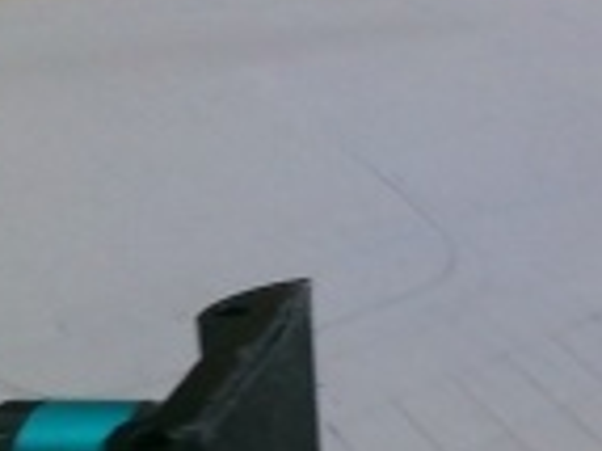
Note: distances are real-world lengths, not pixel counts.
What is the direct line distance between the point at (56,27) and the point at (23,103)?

~2.6 in

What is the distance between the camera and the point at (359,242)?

~11.5 in

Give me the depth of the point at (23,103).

~13.3 in

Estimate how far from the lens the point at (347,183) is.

~12.6 in

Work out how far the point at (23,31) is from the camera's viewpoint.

~15.2 in

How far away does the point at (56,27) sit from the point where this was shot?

~15.4 in

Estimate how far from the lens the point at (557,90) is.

~16.4 in

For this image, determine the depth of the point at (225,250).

~11.0 in

